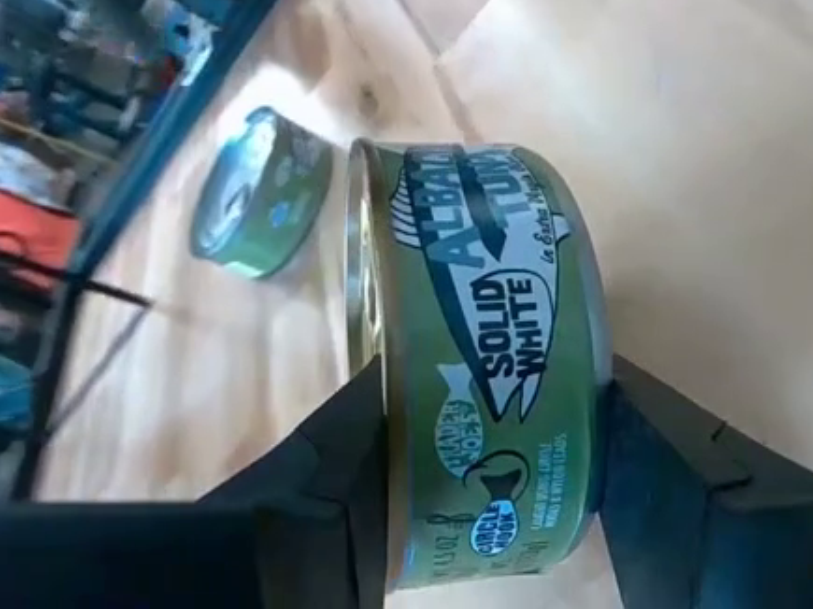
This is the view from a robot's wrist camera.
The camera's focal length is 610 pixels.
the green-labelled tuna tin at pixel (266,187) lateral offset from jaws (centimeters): left by 8.9
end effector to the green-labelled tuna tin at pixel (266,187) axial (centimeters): 17.9
